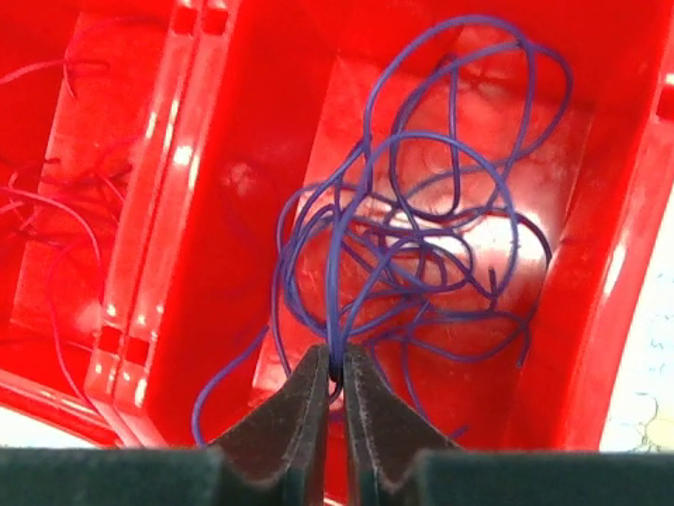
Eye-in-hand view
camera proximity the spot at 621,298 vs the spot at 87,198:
the spot at 621,298
